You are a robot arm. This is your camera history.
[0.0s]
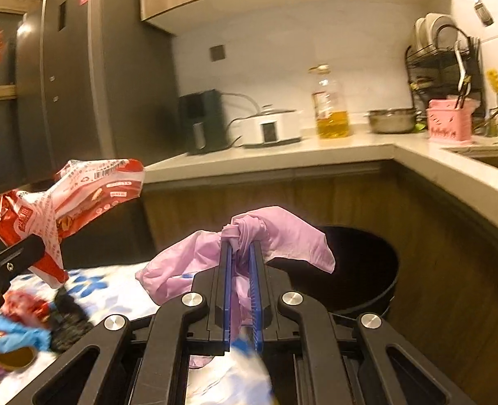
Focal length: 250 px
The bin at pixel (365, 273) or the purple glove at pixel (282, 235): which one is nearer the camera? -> The purple glove is in front.
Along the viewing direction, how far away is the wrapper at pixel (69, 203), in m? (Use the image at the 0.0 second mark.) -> 0.142 meters or so.
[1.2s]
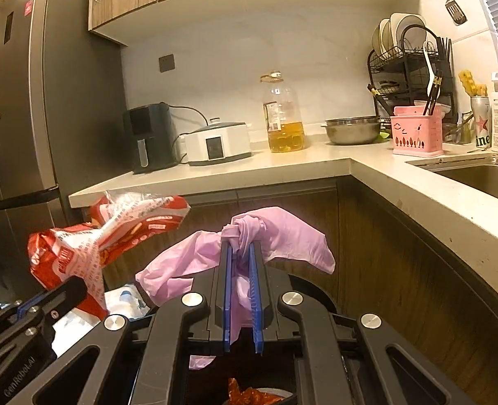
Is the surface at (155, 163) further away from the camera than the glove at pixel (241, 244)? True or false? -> true
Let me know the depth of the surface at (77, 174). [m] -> Around 0.835 meters.
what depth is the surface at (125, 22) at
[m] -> Roughly 0.837 meters from the viewpoint.
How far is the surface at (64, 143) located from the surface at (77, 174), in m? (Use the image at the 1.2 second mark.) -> That's roughly 0.139 meters.
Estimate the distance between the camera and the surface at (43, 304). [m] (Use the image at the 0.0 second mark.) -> About 0.284 meters from the camera.
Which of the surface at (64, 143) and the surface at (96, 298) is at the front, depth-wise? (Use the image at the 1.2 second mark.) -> The surface at (96, 298) is nearer.
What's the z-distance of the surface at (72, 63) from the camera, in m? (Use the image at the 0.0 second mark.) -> The camera is 0.708 meters from the surface at (72, 63).
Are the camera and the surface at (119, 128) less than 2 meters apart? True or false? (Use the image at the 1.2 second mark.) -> true
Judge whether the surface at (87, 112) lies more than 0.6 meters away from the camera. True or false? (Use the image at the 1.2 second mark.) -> true
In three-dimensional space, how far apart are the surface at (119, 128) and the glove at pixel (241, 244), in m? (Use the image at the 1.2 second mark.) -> Somewhere around 1.278 meters.
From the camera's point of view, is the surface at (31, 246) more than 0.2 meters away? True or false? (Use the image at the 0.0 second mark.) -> false
